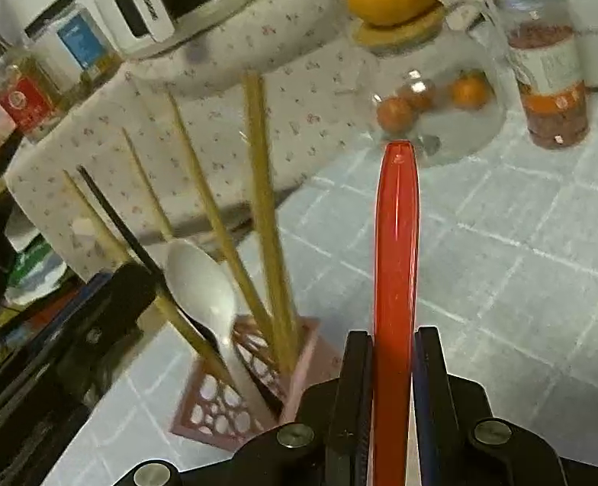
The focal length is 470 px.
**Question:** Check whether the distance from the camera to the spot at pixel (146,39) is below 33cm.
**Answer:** no

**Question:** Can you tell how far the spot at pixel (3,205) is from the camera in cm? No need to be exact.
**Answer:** 86cm

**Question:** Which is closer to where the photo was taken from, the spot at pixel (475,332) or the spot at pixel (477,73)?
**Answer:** the spot at pixel (475,332)

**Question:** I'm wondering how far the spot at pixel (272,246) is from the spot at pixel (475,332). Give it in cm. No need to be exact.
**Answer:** 17cm

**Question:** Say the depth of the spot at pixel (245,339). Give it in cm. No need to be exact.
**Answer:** 27cm

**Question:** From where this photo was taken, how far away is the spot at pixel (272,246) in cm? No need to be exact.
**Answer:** 20cm

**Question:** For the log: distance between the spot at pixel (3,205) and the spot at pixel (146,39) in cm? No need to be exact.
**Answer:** 54cm

